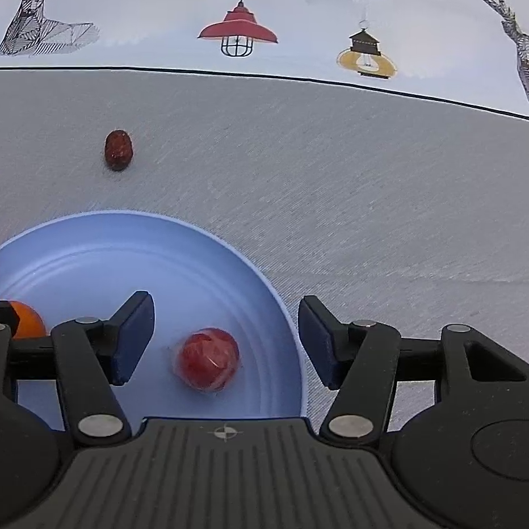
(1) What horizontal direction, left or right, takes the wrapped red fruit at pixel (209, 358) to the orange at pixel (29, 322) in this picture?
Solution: Left.
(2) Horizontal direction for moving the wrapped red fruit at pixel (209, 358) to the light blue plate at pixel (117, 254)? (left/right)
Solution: Left.
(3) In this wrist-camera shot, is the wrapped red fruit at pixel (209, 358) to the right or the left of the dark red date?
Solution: Right.
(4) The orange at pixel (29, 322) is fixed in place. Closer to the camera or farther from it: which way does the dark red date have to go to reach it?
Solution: Closer.
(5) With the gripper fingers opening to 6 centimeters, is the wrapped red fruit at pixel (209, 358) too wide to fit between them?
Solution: No.
